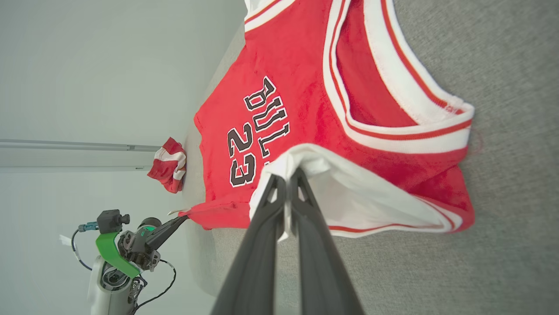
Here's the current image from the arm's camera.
Measured across, the red-and-white cloth at <167, 171> comes to 9 centimetres.
Judging from the image, the red-and-white cloth at <167, 171> is about 13 centimetres long.
The grey cushion at <482, 270> is at a depth of 12 centimetres.
Measured point to point, the red-and-white cloth at <167, 171> and the garment at <326, 85> are 54 centimetres apart.
